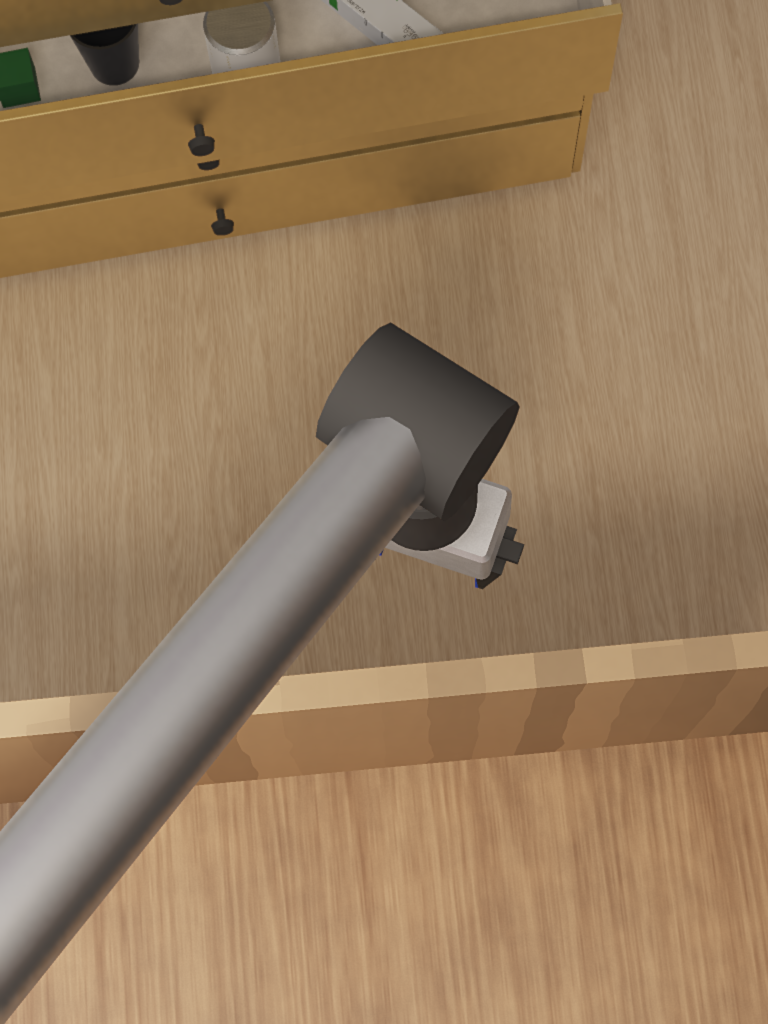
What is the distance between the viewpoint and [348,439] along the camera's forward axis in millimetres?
880

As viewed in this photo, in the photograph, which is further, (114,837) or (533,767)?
(533,767)

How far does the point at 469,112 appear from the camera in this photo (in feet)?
6.729

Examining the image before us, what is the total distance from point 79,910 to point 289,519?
195mm

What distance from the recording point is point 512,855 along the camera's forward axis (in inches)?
49.20

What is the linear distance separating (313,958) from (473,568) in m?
0.318

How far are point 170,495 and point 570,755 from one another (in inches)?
44.07

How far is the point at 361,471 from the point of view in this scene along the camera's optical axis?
86.8 centimetres

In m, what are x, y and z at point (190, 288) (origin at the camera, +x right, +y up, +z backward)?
(-0.240, 0.278, -2.386)

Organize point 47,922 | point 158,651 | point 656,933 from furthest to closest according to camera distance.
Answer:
point 656,933 → point 158,651 → point 47,922

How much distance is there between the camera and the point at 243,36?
77.36 inches

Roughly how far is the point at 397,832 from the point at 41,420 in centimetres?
120.6

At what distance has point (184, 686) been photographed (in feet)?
2.645

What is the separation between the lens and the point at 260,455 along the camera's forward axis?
7.608 ft

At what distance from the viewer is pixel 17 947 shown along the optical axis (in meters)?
0.749

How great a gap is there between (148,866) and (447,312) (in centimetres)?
123.8

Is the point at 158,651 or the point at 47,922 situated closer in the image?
the point at 47,922

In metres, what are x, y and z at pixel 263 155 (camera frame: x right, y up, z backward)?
(-0.139, 0.410, -2.208)

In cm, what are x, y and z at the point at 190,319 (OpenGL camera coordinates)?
(-23.9, 23.8, -237.3)

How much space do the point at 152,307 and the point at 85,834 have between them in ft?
5.450

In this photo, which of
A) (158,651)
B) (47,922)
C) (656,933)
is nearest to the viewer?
(47,922)

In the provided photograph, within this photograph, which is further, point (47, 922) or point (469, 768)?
point (469, 768)

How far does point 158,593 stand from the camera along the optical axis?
227.0cm
